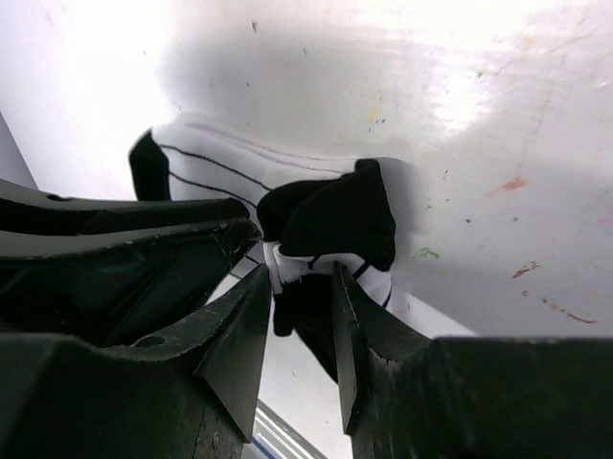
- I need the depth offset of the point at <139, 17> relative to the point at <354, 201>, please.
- 0.055 m.
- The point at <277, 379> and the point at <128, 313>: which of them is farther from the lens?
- The point at <277, 379>.
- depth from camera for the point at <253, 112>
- 0.159 m.
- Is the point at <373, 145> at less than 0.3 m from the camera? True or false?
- True.
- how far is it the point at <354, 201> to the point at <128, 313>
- 0.100 m.
